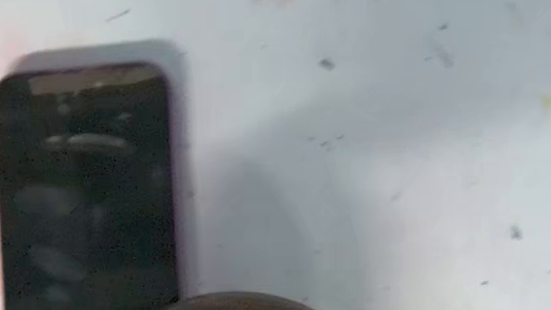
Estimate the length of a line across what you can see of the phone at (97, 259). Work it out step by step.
True size ~ 7.0 cm
Edge pixels: (1, 263), (180, 256)
Apparent size = sqrt((180 - 1)**2 + (263 - 256)**2) = 179 px
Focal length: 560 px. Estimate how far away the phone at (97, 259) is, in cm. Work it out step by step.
Depth = focal length * true size / apparent size = 560 * 7.0 / 179 = 21.9 cm
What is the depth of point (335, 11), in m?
0.213
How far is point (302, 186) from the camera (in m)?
0.214
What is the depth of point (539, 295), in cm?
20.5
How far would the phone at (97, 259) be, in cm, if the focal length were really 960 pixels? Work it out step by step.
Depth = focal length * true size / apparent size = 960 * 7.0 / 179 = 37.5 cm
